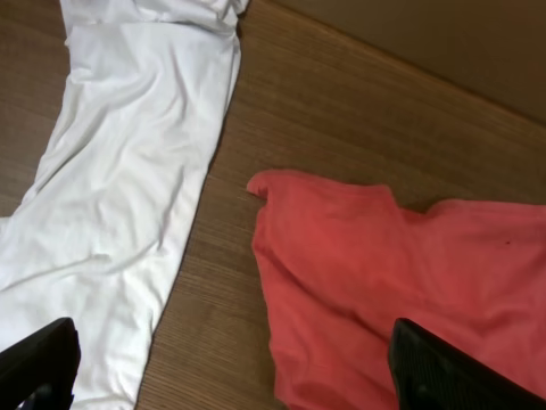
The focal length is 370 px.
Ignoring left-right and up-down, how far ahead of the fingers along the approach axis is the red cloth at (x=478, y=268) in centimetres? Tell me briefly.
20 cm.
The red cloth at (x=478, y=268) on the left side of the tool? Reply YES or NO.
NO
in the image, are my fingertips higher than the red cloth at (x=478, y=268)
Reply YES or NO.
NO.
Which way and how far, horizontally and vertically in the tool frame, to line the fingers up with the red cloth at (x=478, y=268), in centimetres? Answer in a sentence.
The gripper should go 22 cm to the right and 12 cm down.
